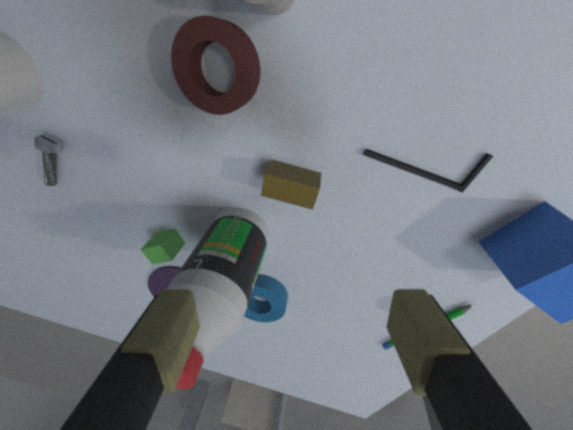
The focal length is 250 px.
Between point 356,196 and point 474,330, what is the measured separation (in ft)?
0.75

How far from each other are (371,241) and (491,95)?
0.464ft

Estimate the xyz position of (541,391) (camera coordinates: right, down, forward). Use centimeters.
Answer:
(170.0, 117.4, 165.1)

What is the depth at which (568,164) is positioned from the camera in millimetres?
179

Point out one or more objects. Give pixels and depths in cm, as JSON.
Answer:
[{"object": "bottle", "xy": [221, 280], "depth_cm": 17.2}, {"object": "bolt", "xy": [49, 156], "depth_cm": 22.9}, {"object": "hex key", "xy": [431, 175], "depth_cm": 19.4}, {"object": "cube", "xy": [537, 258], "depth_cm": 17.9}, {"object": "block", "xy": [291, 184], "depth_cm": 18.8}]

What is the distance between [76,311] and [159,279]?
215mm

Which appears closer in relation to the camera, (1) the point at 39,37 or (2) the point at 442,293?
(1) the point at 39,37

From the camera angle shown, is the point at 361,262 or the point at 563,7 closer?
the point at 563,7

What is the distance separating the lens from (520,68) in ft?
0.51

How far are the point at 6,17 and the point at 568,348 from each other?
2340 millimetres

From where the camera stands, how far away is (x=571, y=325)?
1.30 meters

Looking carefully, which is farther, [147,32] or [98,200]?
[98,200]

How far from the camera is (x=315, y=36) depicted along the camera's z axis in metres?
0.16

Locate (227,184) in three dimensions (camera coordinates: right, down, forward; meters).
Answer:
(-0.055, -0.029, 0.232)

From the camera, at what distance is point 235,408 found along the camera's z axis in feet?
6.80

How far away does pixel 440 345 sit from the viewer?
0.206 ft

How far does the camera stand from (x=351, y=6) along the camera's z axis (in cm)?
15.0

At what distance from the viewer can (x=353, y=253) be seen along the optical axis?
0.833 ft
